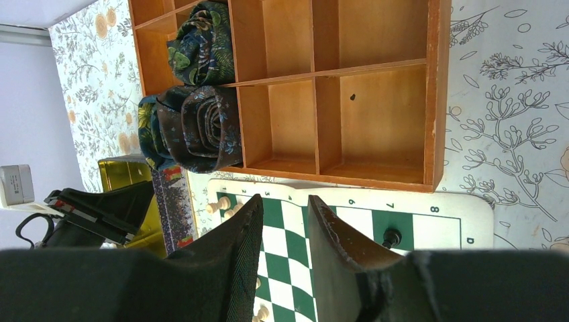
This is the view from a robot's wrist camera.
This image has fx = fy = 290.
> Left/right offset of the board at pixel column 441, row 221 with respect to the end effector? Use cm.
13.0 to the right
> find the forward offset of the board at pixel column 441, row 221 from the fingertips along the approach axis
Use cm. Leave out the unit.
3.7
